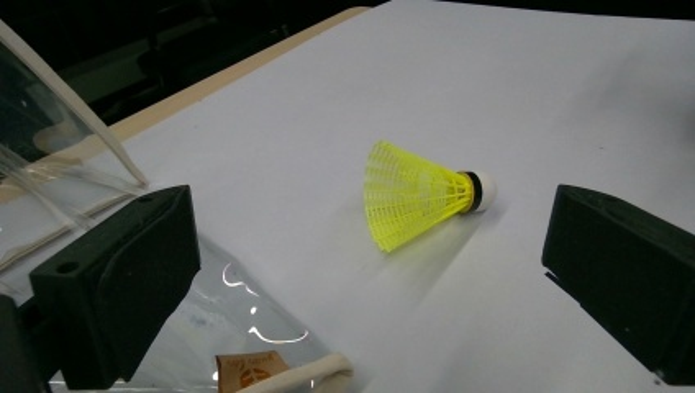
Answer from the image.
From this vantage point, how far off is point (220, 213) (centimetres)?
Answer: 25.9
Which is at a greater distance from the camera, point (118, 349) or the bag @ (74, 197)?
Answer: bag @ (74, 197)
What's the depth of point (127, 81) in this frame (centimetres)?
Answer: 142.9
Tell me the distance from the camera to point (179, 256). Answer in centimetres.
Answer: 8.2
Camera distance of point (561, 49) (centimetres)?
Answer: 38.9
whats closer to the camera point (405, 54) or point (656, 167)
Answer: point (656, 167)
How far apart are the bag @ (74, 197) and point (561, 49) in real space, point to point (centimetres)?
Answer: 50.1
